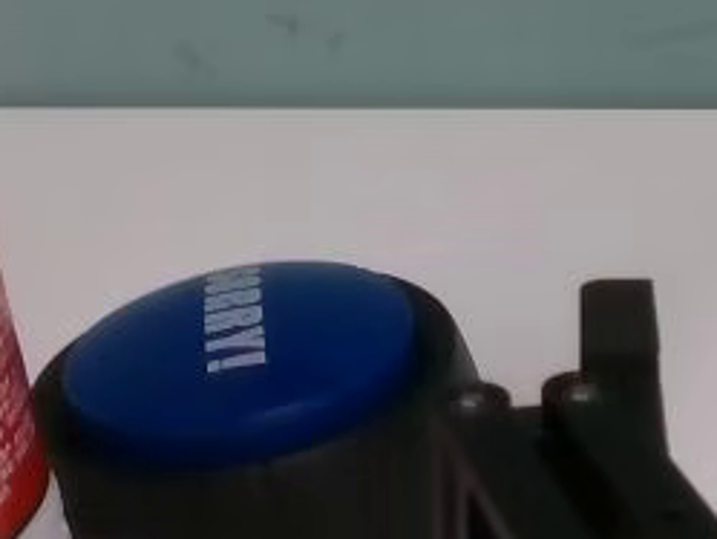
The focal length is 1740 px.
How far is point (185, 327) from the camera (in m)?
0.32
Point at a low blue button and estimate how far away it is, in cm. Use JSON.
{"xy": [237, 367], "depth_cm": 30.1}
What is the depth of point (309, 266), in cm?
34.0
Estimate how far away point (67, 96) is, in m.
0.57
